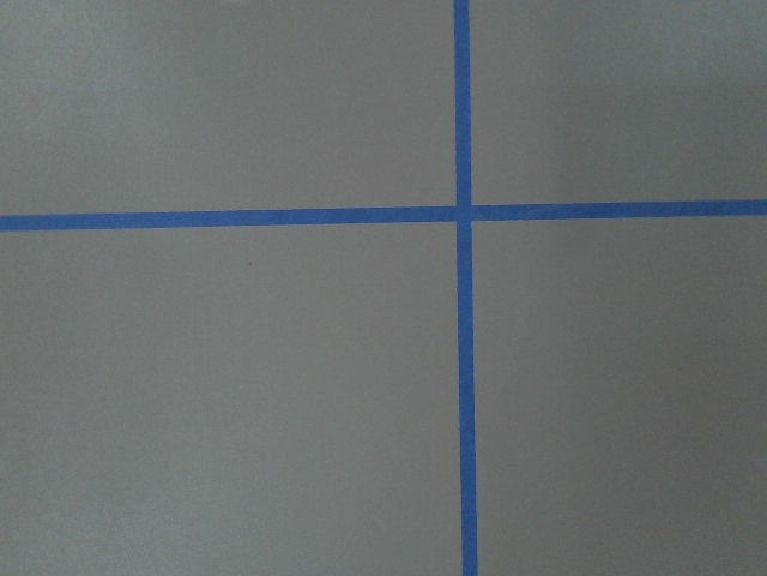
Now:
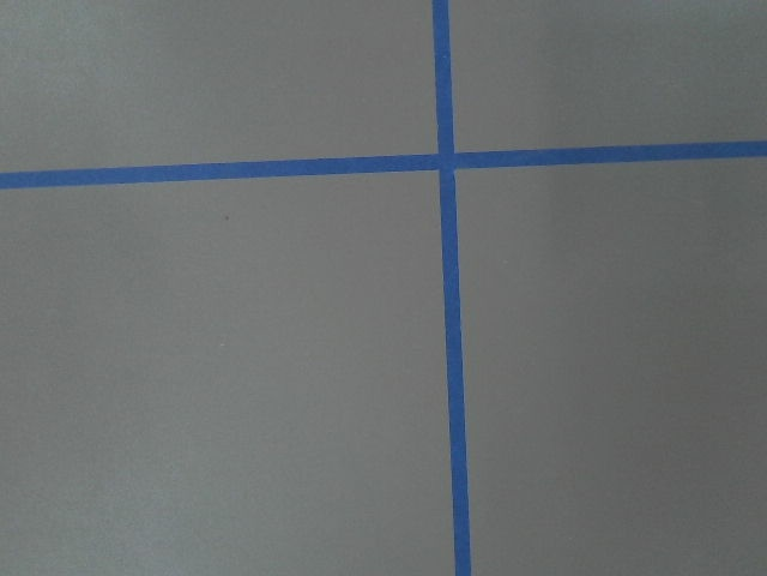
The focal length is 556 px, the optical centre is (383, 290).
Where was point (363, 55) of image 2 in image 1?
[386, 111]
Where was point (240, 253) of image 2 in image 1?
[263, 297]
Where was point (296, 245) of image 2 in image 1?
[317, 290]
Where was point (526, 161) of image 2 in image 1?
[541, 214]
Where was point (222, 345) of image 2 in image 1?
[243, 384]
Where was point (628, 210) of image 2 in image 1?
[639, 264]
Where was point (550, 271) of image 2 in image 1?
[562, 321]
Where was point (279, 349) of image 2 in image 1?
[299, 390]
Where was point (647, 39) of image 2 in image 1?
[659, 100]
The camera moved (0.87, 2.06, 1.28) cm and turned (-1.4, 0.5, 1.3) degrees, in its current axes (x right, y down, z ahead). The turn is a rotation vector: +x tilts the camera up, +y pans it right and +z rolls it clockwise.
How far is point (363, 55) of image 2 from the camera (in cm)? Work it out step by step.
In image 1: (386, 111)
Lens distortion: small
With the camera's turn undone = (386, 111) rotated by (1.4, -0.5, -1.3) degrees = (377, 96)
Shift in y = 96 - 55 = 41 px
Pixels from centre = 96 - 290 = -194 px
Depth = (focal length * move down - pixels from centre * move ahead) / shift = (556 * 2.06 - (-194) * 1.28) / 41 = (1145.36 - (-248.32)) / 41 = 1393.68 / 41 = 34.0 cm
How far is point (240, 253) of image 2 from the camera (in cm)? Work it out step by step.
In image 1: (263, 297)
Lens distortion: small
With the camera's turn undone = (263, 297) rotated by (1.4, -0.5, -1.3) degrees = (258, 286)
Shift in y = 286 - 253 = 33 px
Pixels from centre = 286 - 290 = -4 px
Depth = (focal length * move down - pixels from centre * move ahead) / shift = (556 * 2.06 - (-4) * 1.28) / 33 = (1145.36 - (-5.12)) / 33 = 1150.48 / 33 = 34.9 cm
